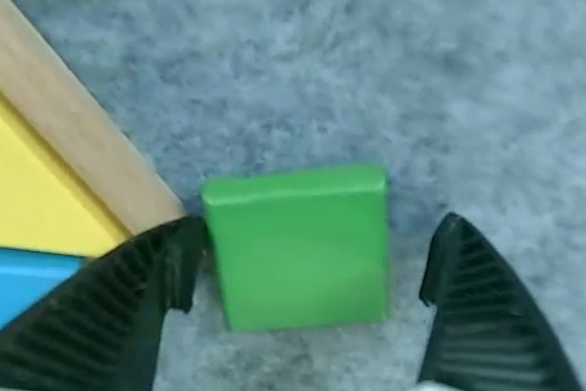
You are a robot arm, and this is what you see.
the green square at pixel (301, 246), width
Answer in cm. Close to 3.4 cm.
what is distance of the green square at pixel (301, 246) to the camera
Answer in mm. About 116 mm.
